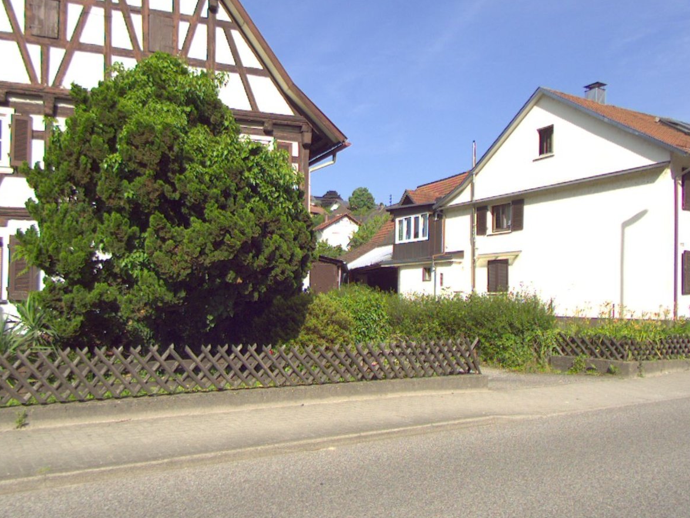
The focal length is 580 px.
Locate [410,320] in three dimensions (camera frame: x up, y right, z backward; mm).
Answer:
(-1717, 1815, -16900)

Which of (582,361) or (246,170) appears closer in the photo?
(246,170)

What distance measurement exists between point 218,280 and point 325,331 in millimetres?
1986

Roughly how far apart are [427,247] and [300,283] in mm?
19635

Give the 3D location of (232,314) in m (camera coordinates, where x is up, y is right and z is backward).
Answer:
(-0.86, -1.82, -9.09)

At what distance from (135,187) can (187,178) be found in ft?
2.12

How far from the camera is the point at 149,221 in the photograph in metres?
6.66

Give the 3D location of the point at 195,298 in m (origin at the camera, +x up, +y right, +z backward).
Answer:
(-0.54, -2.14, -8.06)

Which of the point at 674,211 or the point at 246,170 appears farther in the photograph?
the point at 674,211

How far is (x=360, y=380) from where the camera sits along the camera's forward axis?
7.77 m

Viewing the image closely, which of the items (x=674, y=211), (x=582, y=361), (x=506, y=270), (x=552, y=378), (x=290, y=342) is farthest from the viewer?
(x=506, y=270)

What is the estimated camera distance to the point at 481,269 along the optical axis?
25638 mm

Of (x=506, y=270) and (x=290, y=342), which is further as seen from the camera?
(x=506, y=270)

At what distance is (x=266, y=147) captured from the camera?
26.0 feet

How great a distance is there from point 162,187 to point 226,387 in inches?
97.9

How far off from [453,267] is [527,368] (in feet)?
47.2

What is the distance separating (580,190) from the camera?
72.2 feet

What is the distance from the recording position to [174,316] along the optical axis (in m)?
8.73

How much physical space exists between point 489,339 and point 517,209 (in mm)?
11297

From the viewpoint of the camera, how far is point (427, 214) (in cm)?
2860

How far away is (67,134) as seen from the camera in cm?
670

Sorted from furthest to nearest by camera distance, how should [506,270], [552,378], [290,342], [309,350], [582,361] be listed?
[506,270] → [582,361] → [552,378] → [309,350] → [290,342]

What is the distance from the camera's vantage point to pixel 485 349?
46.7 feet
